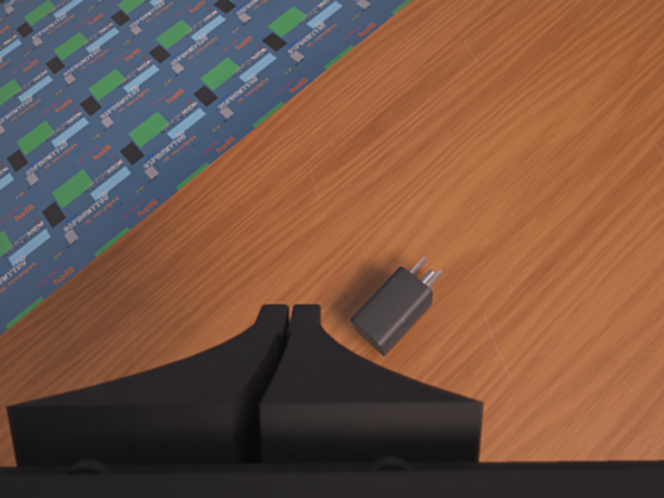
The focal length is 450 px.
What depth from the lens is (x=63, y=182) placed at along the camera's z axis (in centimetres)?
122.1

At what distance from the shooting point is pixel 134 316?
32.2cm

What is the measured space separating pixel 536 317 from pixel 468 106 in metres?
0.168

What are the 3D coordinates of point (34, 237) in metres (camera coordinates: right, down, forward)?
(-0.765, -0.031, 1.161)

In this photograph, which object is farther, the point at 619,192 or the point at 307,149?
the point at 307,149

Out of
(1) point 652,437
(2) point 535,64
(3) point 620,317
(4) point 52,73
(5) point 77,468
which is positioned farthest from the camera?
(4) point 52,73

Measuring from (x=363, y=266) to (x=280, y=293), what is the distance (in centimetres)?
6.0

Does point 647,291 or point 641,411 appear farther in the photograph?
point 647,291

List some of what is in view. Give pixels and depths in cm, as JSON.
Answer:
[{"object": "plug", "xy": [394, 307], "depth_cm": 26.0}]

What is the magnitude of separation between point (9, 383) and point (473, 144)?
0.372 metres

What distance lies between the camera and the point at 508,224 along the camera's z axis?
301mm

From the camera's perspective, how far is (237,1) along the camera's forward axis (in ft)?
4.594

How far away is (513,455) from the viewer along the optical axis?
0.247 metres

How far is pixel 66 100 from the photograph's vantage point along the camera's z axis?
1352mm

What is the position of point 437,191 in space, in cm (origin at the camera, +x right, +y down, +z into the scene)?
(7.5, -4.1, 32.0)

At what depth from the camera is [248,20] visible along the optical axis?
1.356 metres

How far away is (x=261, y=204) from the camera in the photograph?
341 mm

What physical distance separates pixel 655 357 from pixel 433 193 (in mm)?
163
